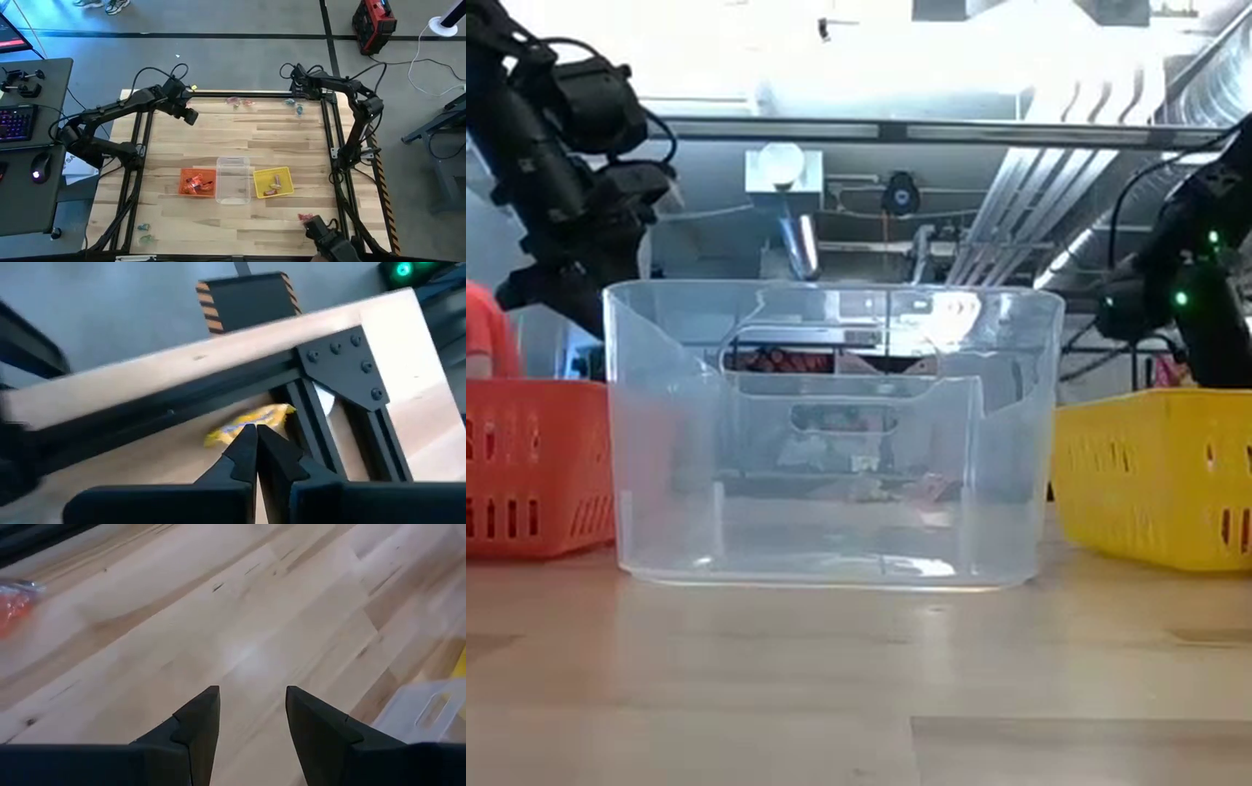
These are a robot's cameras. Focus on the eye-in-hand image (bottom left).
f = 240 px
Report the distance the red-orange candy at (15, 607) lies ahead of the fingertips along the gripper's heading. Around 4 inches forward.
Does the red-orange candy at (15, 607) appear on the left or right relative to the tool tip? The red-orange candy at (15, 607)? left.
